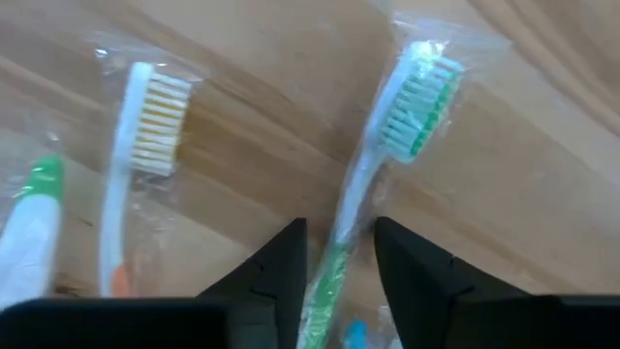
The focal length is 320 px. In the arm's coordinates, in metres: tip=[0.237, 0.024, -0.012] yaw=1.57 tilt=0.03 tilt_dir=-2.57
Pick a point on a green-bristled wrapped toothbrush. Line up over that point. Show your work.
Green-bristled wrapped toothbrush: pixel (361, 173)
Going straight down, the gripper lands at: (346, 228)
Gap right in the picture ≈ 0.004 m
Gap up in the picture ≈ 0.020 m
Picture right, in the arm's axes = (cos(yaw), sin(yaw)) = (cos(1.57), sin(1.57)) = (0.001, 1.000)
Picture up, in the arm's axes = (-sin(yaw), cos(yaw)) = (-1.000, 0.001)
Move = gap right × picture right + gap up × picture up = 0.004 × (0.001, 1.000) + 0.020 × (-1.000, 0.001) = (-0.020, 0.004) m
Goal = tip + move = (0.237, 0.024) + (-0.020, 0.004) = (0.217, 0.028) m
Length of the move = √((-0.020)² + 0.004²) = 0.02040 m
Lined up to begin with (within 0.02 m)? 0.02040 ≥ 0.02, so no
